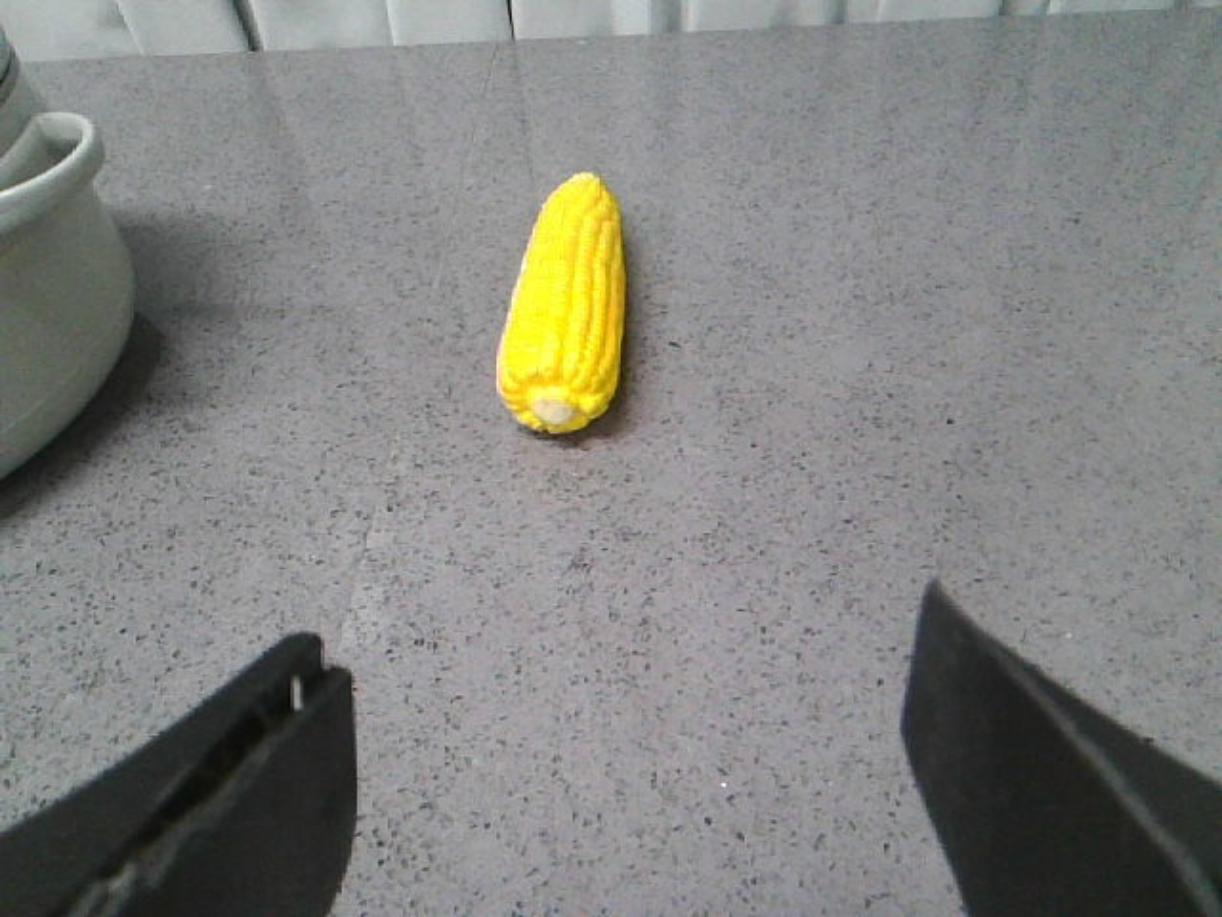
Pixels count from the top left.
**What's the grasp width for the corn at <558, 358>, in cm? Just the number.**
4.8

